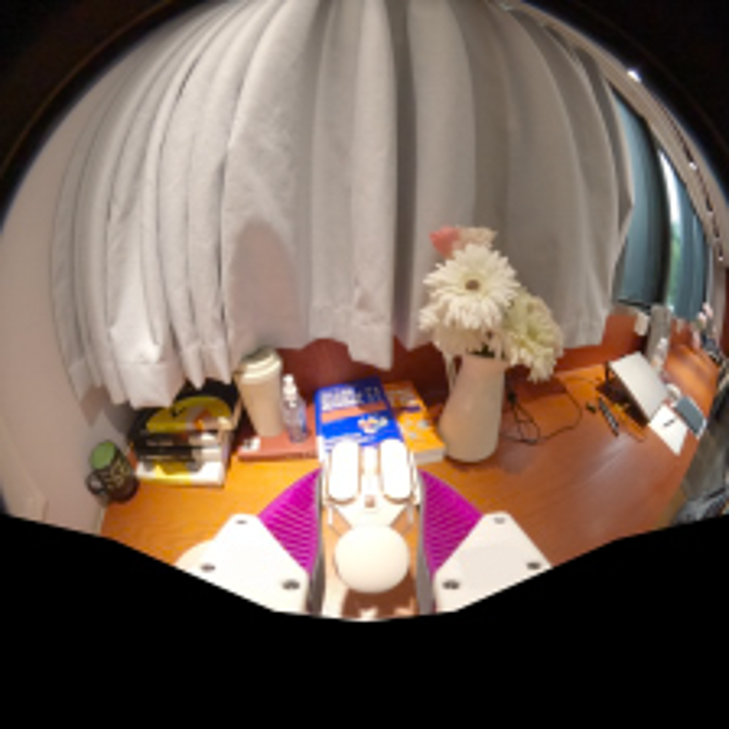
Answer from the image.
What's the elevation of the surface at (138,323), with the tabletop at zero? about 0.312 m
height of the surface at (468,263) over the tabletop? about 0.354 m
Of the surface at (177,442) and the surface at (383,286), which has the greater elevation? the surface at (383,286)
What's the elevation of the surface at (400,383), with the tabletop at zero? about 0.047 m
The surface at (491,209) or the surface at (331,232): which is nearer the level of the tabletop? the surface at (331,232)
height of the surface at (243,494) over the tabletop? about 0.000 m
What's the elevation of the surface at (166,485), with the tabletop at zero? about 0.000 m
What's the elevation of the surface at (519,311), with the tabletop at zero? about 0.297 m
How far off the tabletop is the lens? about 0.405 m
